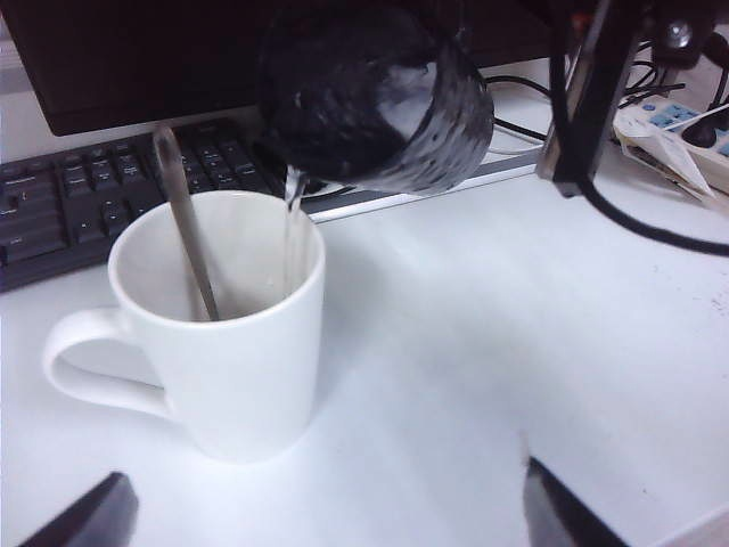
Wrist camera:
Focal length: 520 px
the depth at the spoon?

Looks like 23.5 cm.

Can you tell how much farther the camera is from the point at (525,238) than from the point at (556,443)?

About 12.8 cm further away.

